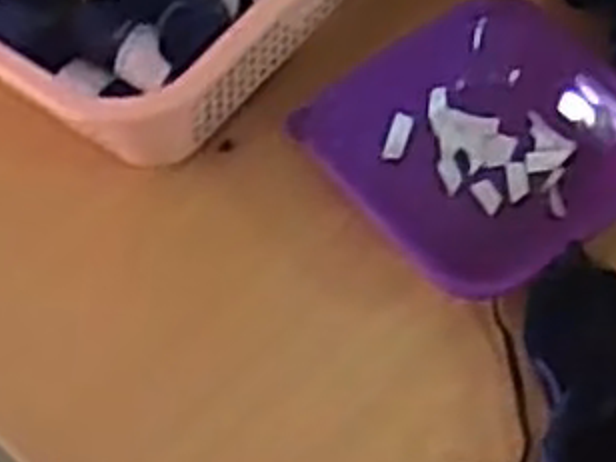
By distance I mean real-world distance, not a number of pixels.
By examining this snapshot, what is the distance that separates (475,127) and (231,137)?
6.02 inches

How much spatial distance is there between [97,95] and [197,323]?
6.29 inches

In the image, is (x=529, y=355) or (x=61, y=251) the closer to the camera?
(x=529, y=355)

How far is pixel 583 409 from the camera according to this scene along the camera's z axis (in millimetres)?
703

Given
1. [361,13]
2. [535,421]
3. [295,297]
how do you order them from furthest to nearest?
[361,13] > [295,297] > [535,421]

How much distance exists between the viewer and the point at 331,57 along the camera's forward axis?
0.846 m

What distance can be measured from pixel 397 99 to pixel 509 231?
115 millimetres

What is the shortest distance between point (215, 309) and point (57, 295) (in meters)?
0.096

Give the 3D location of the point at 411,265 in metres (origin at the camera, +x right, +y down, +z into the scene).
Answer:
(0.061, 0.020, 0.777)

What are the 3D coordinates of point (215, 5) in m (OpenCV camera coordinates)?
(-0.054, -0.132, 0.789)

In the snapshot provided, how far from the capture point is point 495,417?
71.8cm

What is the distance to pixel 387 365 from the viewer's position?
2.451 ft

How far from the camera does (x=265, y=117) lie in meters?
0.841

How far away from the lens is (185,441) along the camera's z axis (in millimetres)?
740

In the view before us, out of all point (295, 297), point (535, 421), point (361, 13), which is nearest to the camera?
point (535, 421)

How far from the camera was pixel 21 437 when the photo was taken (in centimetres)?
74.7

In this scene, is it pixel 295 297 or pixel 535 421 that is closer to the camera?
pixel 535 421

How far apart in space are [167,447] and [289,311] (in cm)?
10.5

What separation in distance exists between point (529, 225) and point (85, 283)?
0.267 m

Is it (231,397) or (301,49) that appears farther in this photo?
(301,49)

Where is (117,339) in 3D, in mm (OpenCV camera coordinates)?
(-110, 63, 783)

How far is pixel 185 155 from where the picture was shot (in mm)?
810

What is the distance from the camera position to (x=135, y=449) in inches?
29.09
